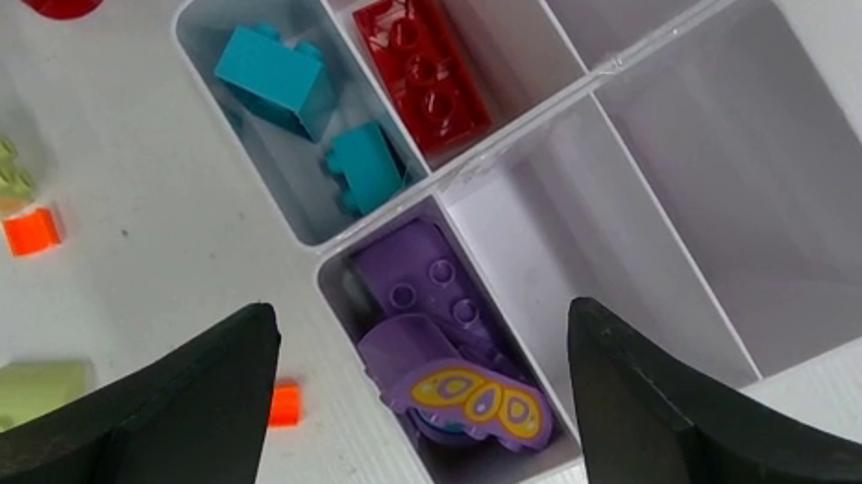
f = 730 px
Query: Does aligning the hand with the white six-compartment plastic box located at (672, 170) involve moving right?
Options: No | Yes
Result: Yes
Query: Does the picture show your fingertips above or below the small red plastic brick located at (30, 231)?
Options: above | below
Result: below
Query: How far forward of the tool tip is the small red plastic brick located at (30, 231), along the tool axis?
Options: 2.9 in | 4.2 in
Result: 4.2 in
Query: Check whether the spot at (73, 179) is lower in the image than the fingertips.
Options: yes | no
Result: no
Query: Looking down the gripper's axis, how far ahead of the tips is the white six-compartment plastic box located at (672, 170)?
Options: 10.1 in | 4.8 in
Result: 4.8 in
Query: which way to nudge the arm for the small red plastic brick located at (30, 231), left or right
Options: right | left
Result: left
